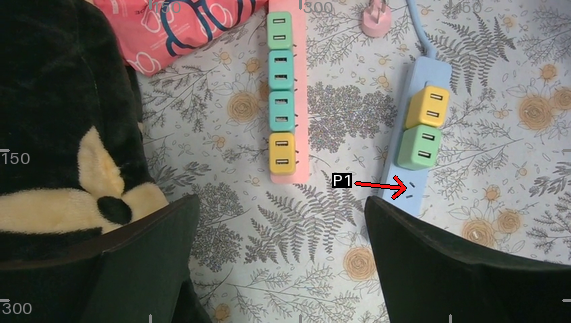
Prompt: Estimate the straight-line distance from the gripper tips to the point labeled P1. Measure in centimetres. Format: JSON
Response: {"answer_cm": 22}

